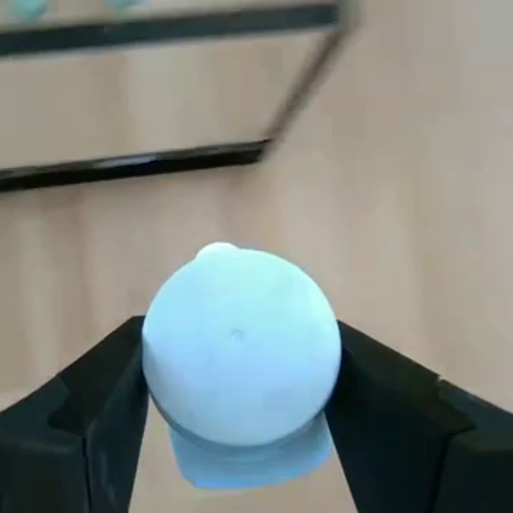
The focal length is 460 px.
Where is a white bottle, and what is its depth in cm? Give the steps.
Location: (241, 339)
Edges: (241, 250), (241, 486)
Span in the image = 486 - 250 = 236 px
Real span ≈ 4.7 cm
Distance = focal length * real span / span in the image = 460 * 4.7 / 236 = 9.2 cm
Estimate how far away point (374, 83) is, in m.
0.355
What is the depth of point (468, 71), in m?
0.360
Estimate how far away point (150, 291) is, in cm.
33.1
